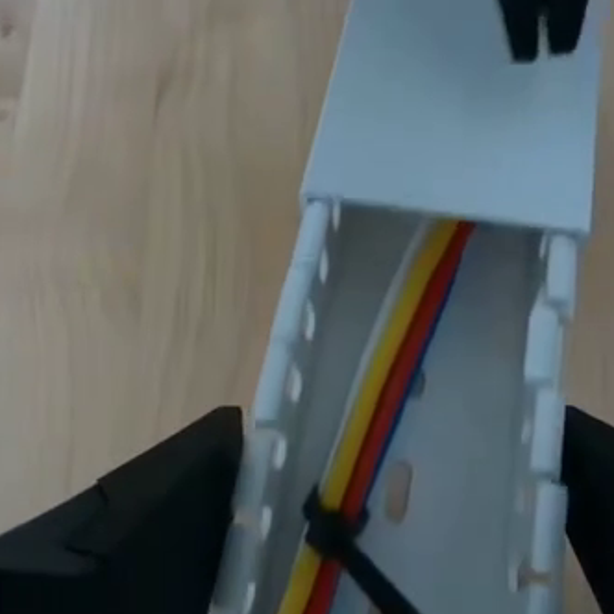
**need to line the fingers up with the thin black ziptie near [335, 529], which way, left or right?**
Left

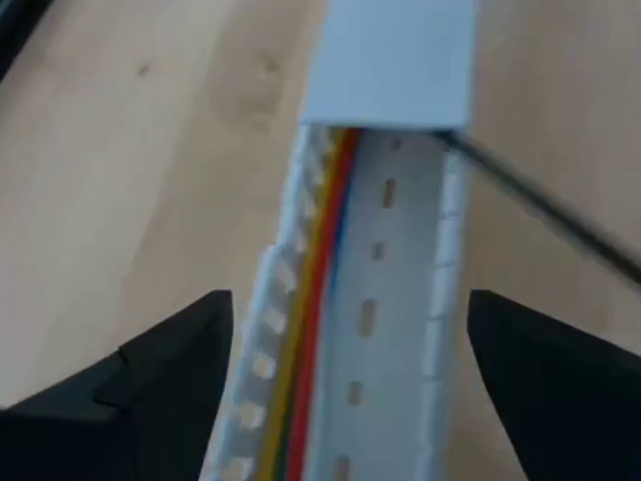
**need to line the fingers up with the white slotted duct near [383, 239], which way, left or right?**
Right

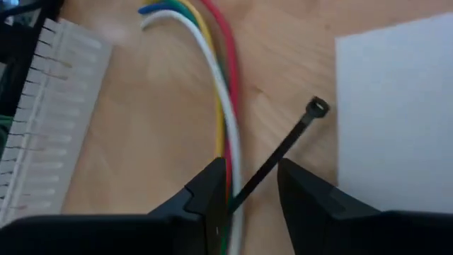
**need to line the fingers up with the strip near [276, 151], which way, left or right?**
Right

